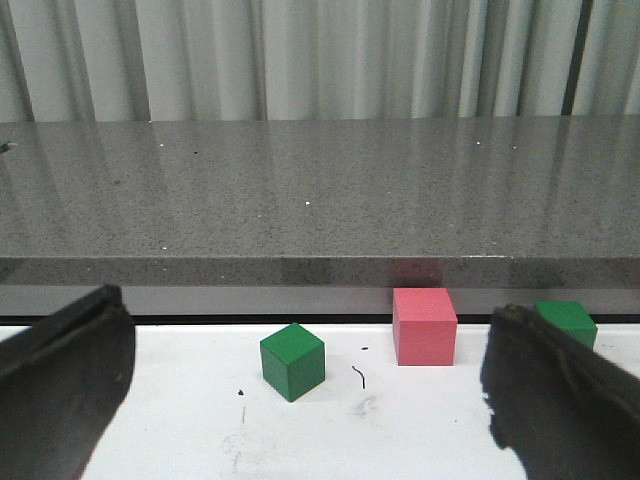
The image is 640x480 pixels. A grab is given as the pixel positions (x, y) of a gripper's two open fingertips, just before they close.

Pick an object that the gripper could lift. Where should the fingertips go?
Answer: [[252, 359], [333, 375]]

